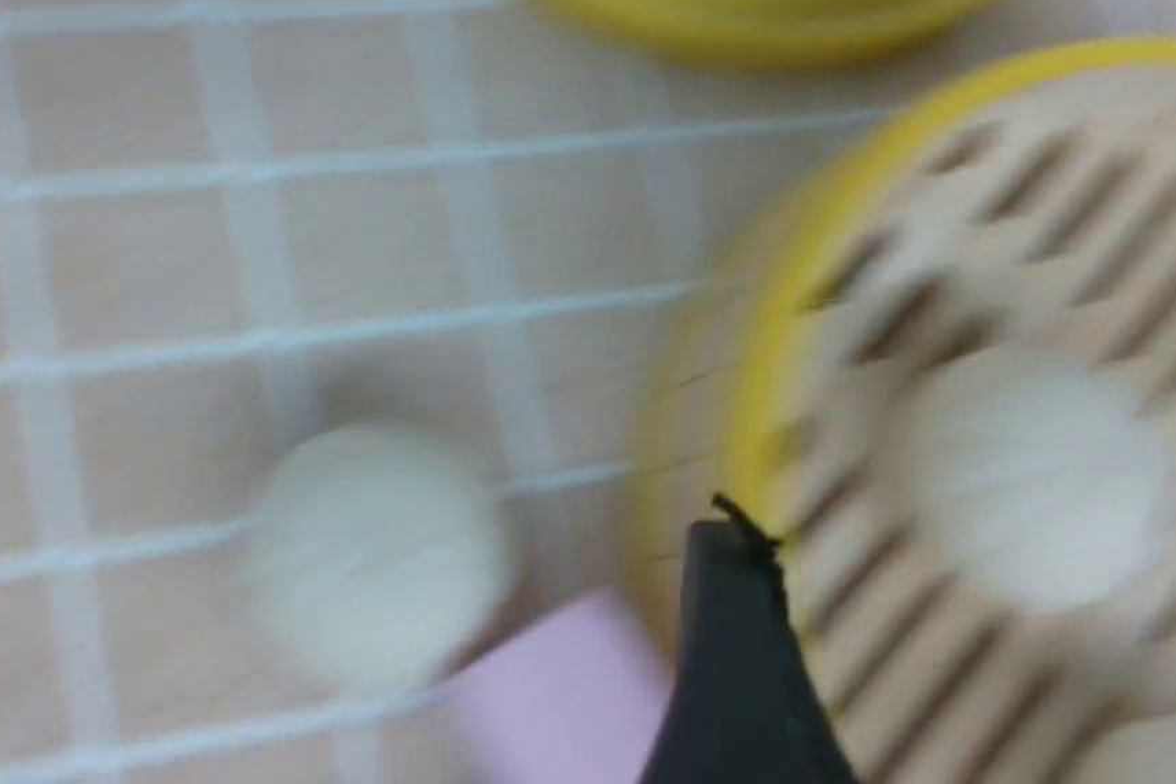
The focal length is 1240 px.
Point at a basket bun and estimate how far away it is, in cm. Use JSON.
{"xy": [1031, 477], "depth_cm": 22.7}
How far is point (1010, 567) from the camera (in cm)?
23.3
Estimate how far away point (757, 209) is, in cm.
29.4
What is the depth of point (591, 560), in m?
0.263
